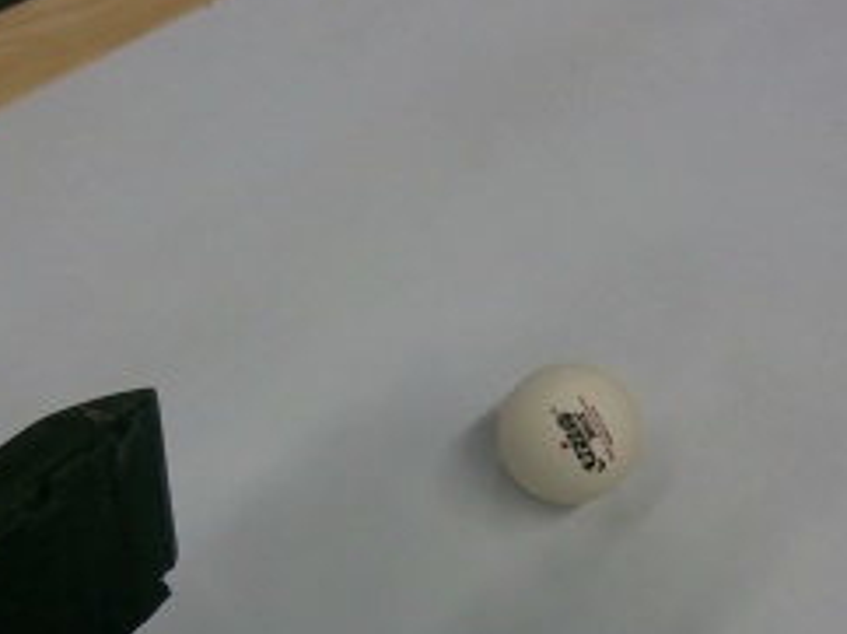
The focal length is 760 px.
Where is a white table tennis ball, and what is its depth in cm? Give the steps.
Position in the image: (568, 415)
Edges: (498, 434), (638, 434)
Size in pixels = 638 − 498 = 140 px
True size ≈ 3.8 cm
Distance from the camera = focal length × true size ÷ size in pixels = 760 × 3.8 ÷ 140 = 20.6 cm
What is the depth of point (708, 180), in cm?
29.4
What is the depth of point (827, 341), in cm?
25.7
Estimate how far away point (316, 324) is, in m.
0.257
